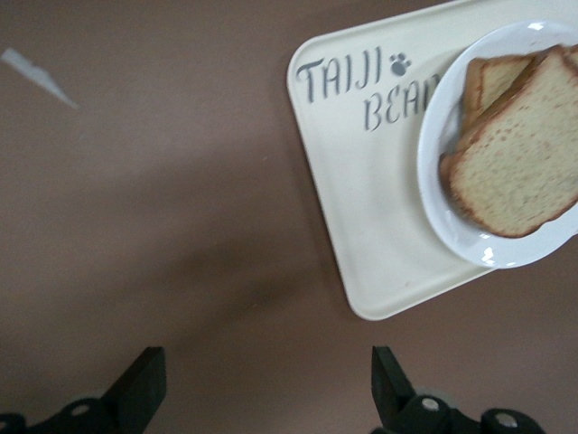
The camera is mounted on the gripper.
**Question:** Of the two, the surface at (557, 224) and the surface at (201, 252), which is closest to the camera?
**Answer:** the surface at (201, 252)

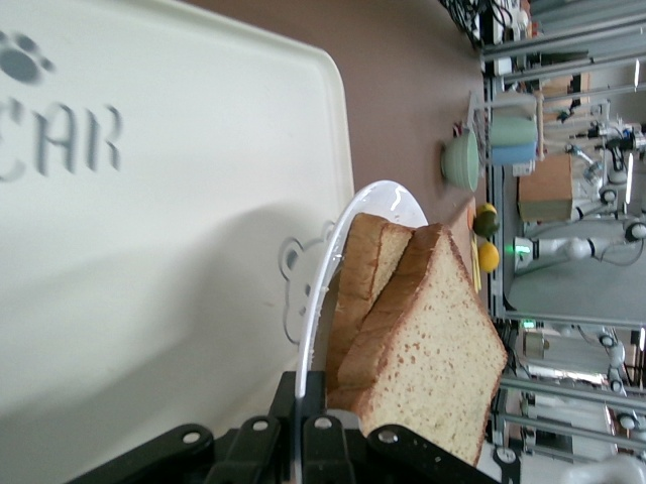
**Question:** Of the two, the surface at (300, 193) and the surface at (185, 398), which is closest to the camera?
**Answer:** the surface at (185, 398)

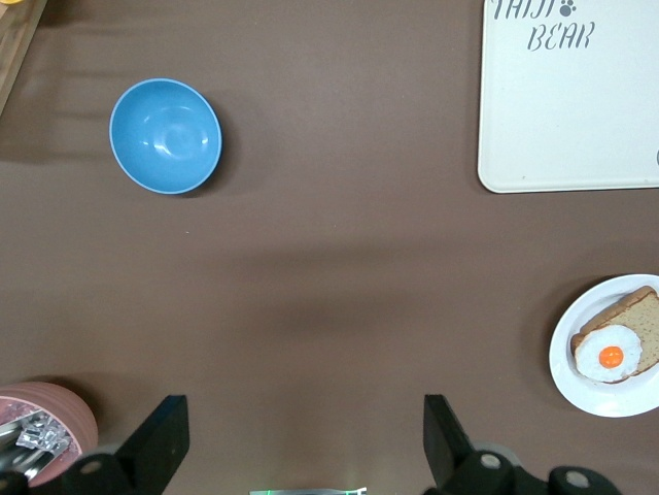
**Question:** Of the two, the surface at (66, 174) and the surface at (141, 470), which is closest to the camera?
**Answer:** the surface at (141, 470)

